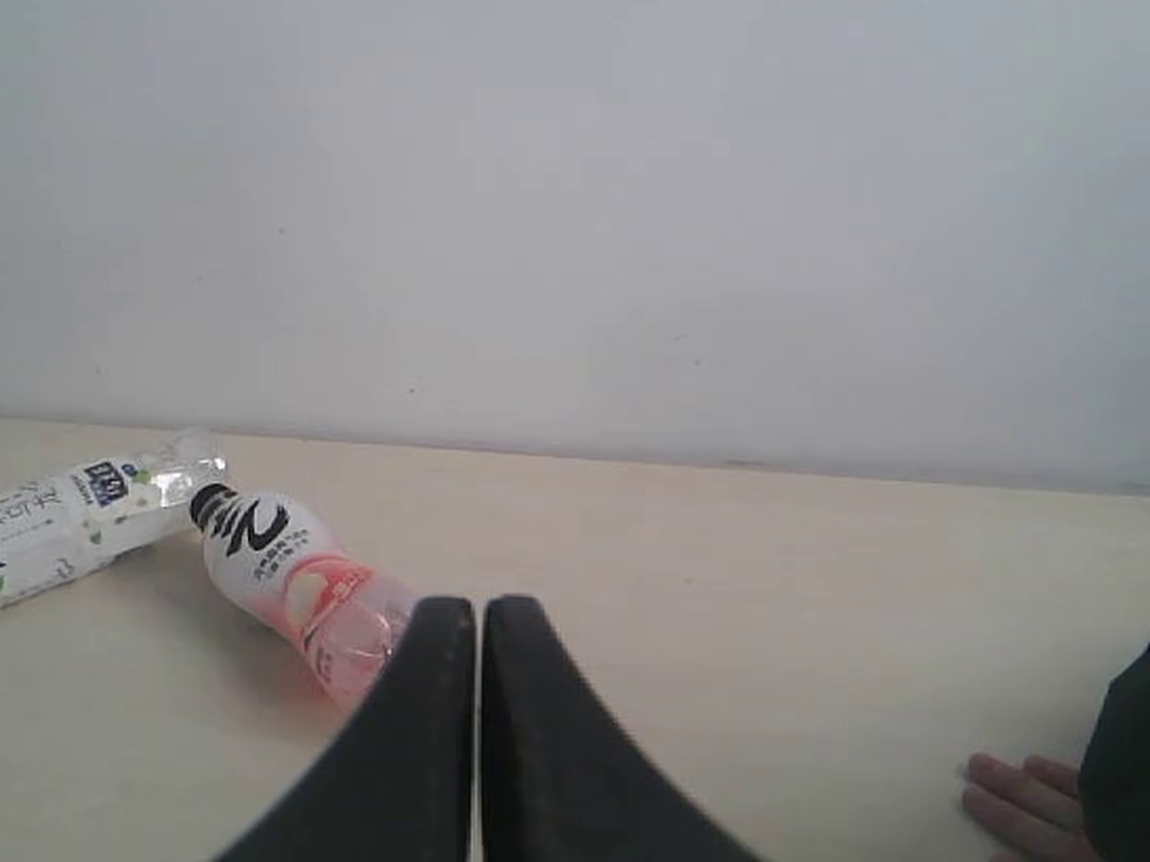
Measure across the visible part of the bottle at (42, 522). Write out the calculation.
Physical size ~ 6.1 cm
Opposite edges: (28, 485), (65, 581)
Apparent size = sqrt((65 - 28)**2 + (581 - 485)**2) = 103 px
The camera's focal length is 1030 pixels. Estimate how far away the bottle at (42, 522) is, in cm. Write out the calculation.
Depth = focal length * physical size / apparent size = 1030 * 6.1 / 103 = 61.0 cm
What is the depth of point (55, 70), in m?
0.696
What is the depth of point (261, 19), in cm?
66.5
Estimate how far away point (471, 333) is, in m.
0.763
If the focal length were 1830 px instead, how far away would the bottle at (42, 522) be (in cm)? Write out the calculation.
Depth = focal length * physical size / apparent size = 1830 * 6.1 / 103 = 108.4 cm
